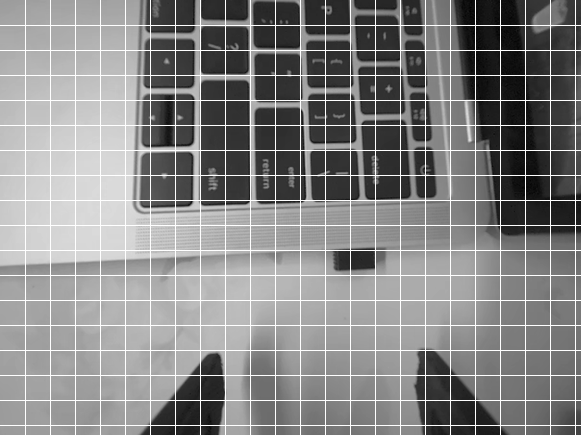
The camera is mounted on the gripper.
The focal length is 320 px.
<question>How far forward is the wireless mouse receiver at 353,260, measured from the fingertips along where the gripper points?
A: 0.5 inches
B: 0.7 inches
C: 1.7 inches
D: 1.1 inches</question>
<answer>D</answer>
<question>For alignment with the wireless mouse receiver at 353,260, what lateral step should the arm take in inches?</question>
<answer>right 0.5 inches</answer>
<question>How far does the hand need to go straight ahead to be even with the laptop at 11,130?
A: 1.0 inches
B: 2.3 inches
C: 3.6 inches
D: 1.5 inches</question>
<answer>D</answer>
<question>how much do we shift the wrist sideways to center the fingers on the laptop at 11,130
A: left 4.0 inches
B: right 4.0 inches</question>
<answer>A</answer>
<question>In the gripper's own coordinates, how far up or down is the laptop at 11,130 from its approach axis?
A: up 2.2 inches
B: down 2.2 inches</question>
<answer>A</answer>
